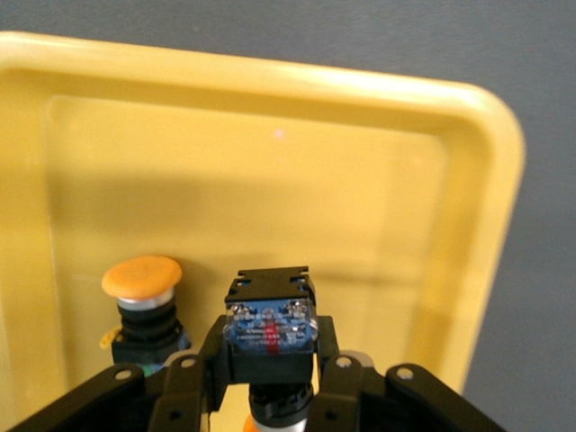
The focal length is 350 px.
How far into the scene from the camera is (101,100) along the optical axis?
0.177 metres

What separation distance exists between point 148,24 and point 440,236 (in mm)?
191

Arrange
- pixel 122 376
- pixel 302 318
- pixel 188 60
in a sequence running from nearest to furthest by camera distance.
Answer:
pixel 122 376
pixel 302 318
pixel 188 60

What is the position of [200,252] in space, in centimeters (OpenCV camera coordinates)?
(-5.2, 2.0, 20.1)

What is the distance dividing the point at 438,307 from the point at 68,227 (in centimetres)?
21.6

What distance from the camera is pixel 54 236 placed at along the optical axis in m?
0.195

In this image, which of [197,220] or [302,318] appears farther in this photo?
[197,220]

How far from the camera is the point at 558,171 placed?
19.3cm

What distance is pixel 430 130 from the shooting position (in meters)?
0.180

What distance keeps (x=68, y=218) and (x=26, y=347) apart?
77mm

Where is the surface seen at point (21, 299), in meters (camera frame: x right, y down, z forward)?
(-0.145, 0.044, 0.186)

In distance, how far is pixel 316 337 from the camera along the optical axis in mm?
131

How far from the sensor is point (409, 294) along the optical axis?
0.687ft

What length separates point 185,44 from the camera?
17.4cm

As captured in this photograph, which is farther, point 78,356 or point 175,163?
point 78,356

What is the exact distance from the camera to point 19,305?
186 mm

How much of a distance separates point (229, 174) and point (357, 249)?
84mm
